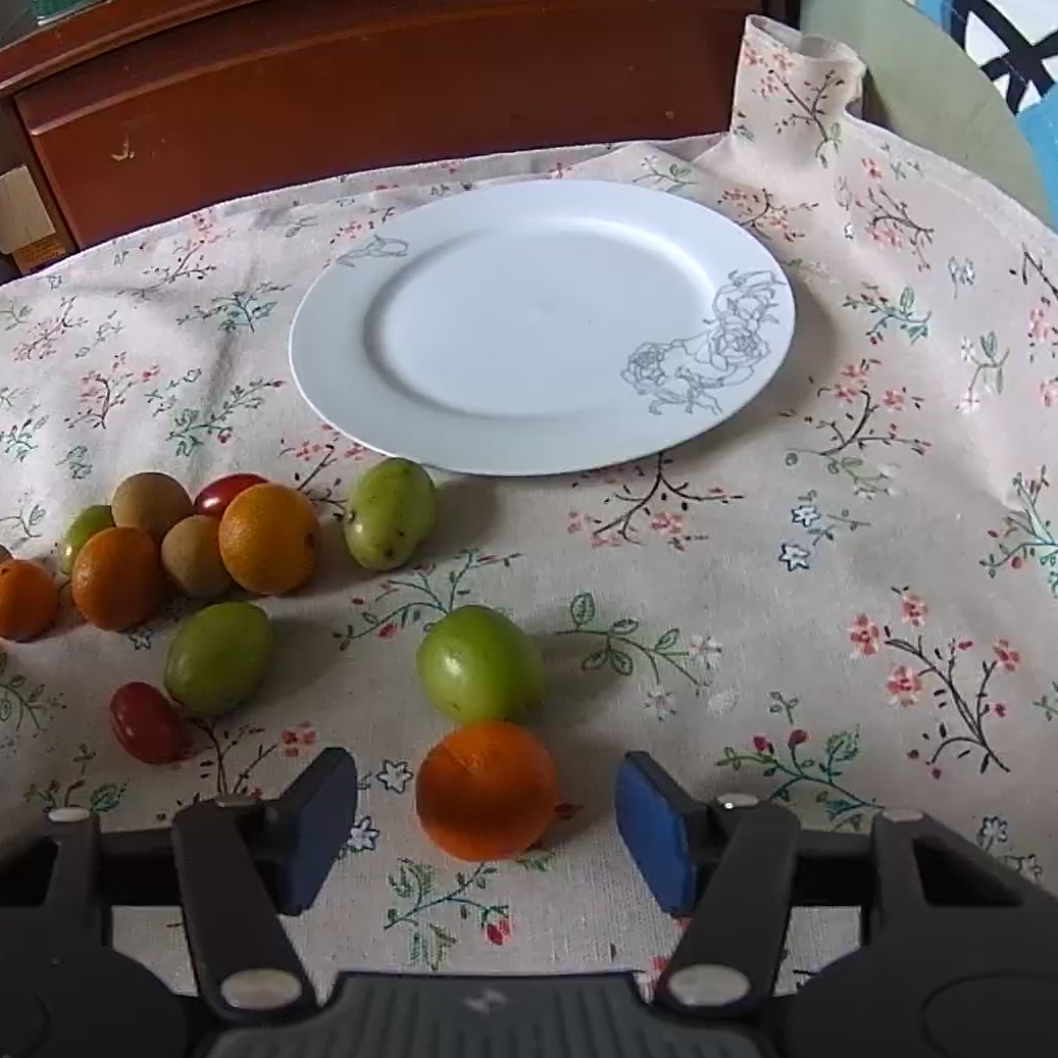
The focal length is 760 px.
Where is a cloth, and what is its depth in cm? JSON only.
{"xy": [990, 566], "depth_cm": 19.8}
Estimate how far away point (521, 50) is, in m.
0.327
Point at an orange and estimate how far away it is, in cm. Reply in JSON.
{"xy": [485, 787], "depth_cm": 16.1}
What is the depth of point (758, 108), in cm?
31.2
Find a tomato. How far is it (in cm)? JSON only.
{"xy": [150, 732], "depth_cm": 19.6}
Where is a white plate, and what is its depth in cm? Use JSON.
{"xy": [524, 326], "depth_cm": 29.4}
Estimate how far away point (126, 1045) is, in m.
0.046
